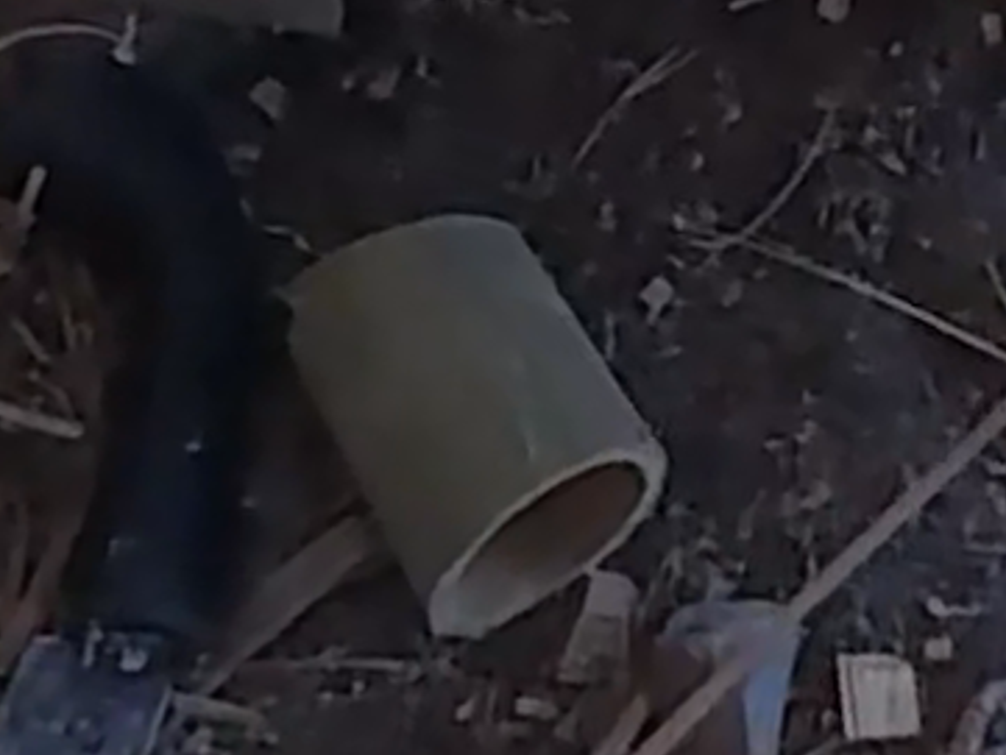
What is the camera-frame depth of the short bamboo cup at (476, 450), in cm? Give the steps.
Edges: (382, 230), (569, 582)
True size across the line of sight: about 8.8 cm
Size in pixels = sqrt((569 - 382)^2 + (582 - 230)^2) = 399 px
Focal length: about 1890 px
Distance from the camera = focal length * true size / size in pixels = 1890 * 8.8 / 399 = 41.7 cm
